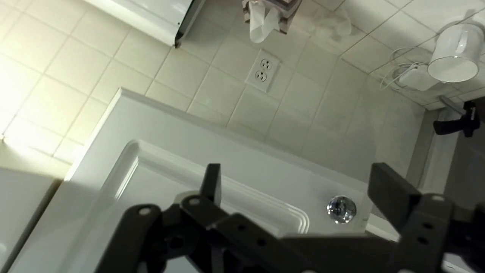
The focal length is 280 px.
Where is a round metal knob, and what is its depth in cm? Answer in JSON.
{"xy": [341, 207], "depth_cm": 30.4}
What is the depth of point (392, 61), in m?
0.772
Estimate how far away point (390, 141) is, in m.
0.885
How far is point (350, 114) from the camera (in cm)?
85.3
